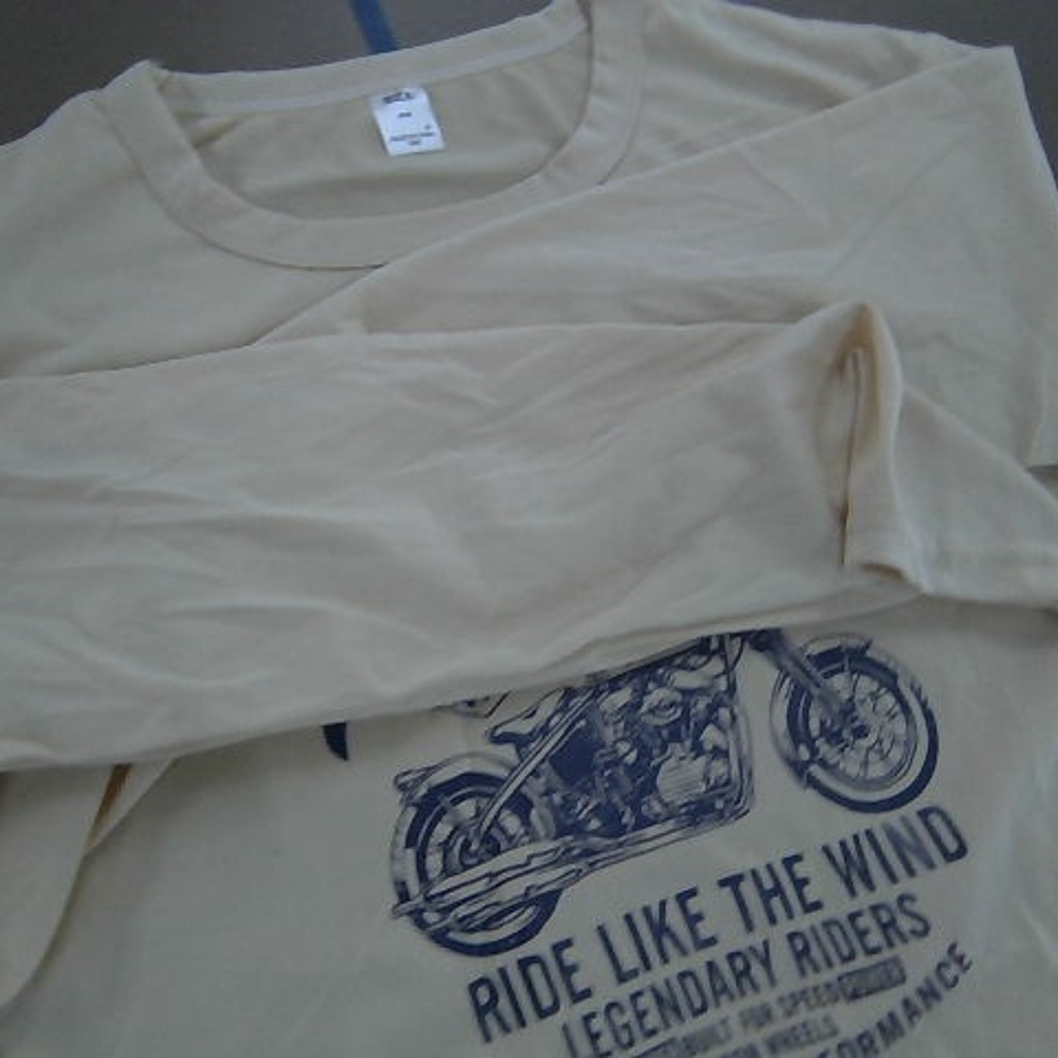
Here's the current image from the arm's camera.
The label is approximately 20 mm in width.
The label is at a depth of 354 mm.
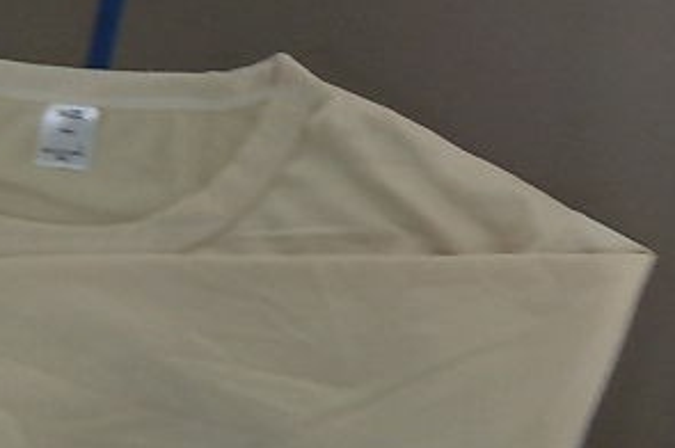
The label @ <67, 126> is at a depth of 420 mm.
